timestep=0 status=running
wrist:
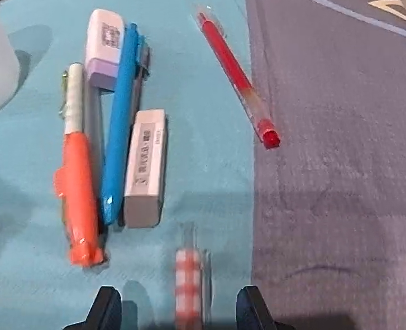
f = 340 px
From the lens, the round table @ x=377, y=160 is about 16.6cm away.
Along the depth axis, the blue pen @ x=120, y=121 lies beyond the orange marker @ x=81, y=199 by 2.9cm.
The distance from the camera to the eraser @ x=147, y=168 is 15.4cm.
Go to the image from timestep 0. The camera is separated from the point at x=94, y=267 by 13.7cm.
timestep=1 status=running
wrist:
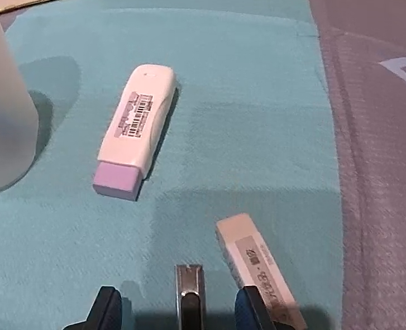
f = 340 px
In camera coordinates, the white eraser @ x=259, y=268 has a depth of 12.7cm.
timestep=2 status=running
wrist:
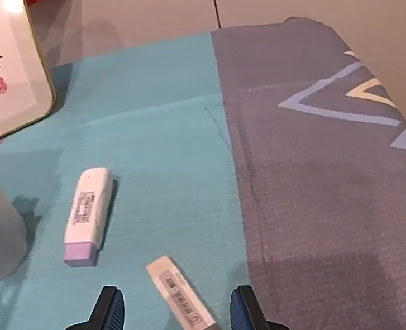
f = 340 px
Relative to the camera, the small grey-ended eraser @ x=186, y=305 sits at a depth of 16.8cm.
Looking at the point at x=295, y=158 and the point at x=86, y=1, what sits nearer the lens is the point at x=295, y=158.
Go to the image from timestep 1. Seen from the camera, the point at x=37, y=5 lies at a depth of 27.0cm.
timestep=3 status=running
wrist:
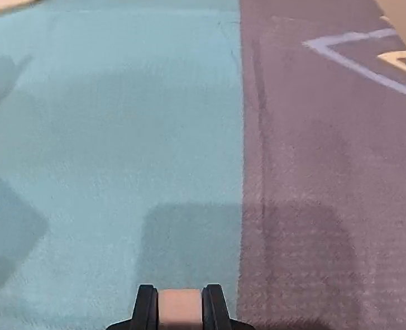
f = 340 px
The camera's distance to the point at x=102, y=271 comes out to 13.2cm.
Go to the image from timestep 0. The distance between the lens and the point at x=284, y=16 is 24.5cm.
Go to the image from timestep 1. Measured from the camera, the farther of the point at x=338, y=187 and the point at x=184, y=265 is the point at x=338, y=187.
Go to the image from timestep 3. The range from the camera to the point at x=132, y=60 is 22.0cm.
